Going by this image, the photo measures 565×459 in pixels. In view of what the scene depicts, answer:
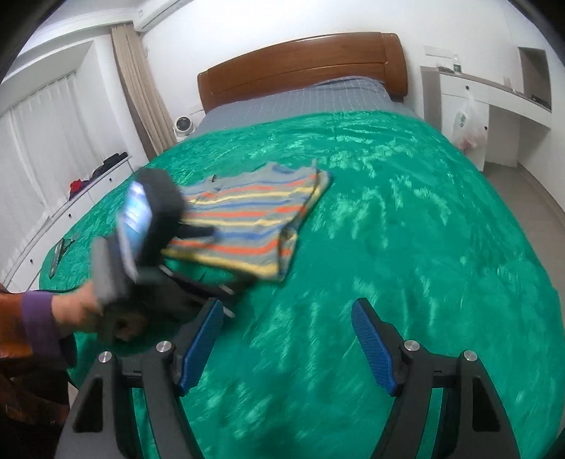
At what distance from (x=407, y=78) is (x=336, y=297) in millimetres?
1809

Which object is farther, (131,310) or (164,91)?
(164,91)

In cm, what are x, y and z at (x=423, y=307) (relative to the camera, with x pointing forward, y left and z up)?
(16.5, -13.2, -7.0)

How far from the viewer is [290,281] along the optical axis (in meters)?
0.23

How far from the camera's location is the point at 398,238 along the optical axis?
24.2 centimetres

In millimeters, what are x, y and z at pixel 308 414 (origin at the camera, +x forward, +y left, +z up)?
(124, -20, -141)

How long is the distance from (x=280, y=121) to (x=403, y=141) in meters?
0.65

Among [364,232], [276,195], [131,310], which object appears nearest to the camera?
[131,310]

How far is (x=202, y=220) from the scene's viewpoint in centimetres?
37.1

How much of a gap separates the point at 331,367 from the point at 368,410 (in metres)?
0.05

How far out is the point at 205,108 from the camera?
6.137 feet

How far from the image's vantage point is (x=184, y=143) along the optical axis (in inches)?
48.20

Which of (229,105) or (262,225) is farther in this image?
(229,105)

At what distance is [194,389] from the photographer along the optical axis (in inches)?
6.04

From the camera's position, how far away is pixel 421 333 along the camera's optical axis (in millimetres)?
146

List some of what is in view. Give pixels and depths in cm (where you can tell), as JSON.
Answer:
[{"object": "small striped shirt", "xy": [254, 216], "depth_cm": 33.2}, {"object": "bed", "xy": [290, 95], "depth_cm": 138.5}, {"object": "purple cuff", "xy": [38, 316]}, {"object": "shiny green blanket", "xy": [408, 231], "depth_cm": 24.6}, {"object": "brown wooden headboard", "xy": [301, 63], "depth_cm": 139.0}]

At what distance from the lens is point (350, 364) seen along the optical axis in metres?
0.15

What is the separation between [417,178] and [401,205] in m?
0.10
